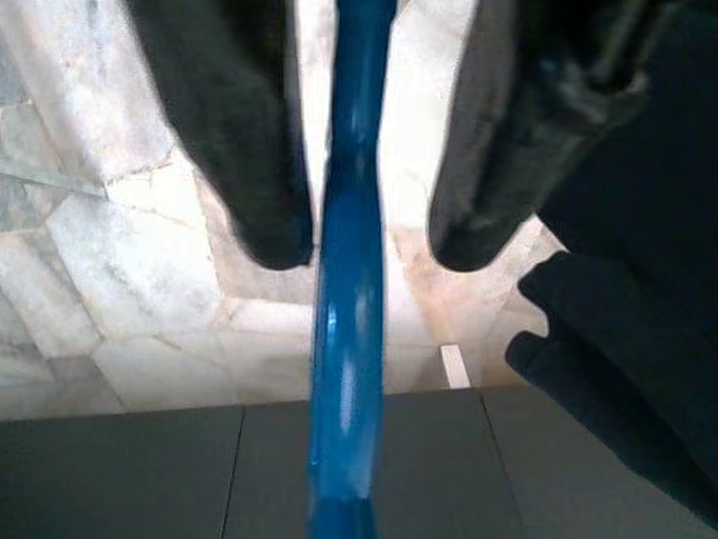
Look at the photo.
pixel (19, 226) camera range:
865 mm.
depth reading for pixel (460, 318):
1014 mm.
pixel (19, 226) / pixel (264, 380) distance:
529 mm.
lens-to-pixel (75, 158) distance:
810 mm.
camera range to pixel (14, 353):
1001 mm.
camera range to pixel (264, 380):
1072 mm.
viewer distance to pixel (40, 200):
843 mm.
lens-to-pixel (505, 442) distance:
716 mm.
